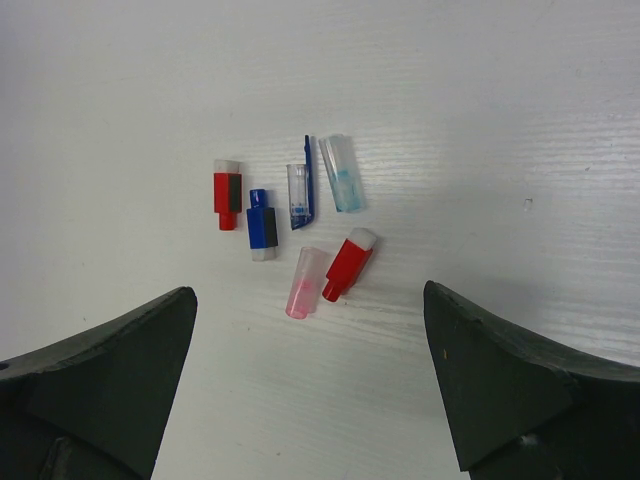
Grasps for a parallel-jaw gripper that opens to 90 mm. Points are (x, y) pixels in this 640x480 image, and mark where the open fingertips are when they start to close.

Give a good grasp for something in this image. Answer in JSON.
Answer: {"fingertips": [[205, 177], [252, 183]]}

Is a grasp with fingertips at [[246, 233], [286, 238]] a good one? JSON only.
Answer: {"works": true}

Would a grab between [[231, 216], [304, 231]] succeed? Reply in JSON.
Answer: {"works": false, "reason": "blocked"}

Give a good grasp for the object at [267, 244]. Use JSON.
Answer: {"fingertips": [[262, 154], [264, 292]]}

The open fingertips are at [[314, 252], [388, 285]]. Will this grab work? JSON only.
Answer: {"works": true}

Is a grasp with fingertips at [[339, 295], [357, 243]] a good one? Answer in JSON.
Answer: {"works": false, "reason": "too_narrow"}

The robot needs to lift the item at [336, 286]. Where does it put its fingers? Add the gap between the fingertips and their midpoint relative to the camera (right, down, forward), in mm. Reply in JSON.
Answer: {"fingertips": [[322, 247], [380, 284]], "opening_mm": 36, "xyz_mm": [15, 12, 202]}

